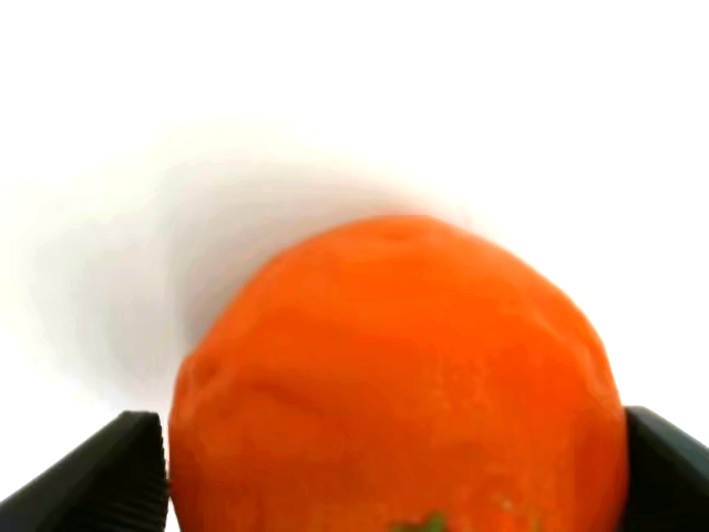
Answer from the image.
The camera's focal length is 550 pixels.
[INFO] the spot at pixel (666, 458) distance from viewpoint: 7.9 cm.
